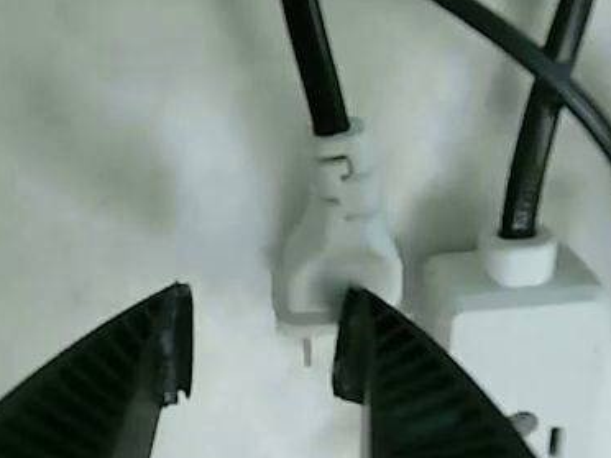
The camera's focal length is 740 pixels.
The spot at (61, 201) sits 5.0 in from the camera.
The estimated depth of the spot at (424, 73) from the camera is 4.7 in.
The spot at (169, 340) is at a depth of 4.5 in.
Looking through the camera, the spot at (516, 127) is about 4.9 in away.
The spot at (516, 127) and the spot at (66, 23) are 2.9 in apart.
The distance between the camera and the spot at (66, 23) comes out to 4.4 in.
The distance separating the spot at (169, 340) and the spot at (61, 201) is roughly 1.3 in.
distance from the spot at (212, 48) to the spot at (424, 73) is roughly 1.3 in
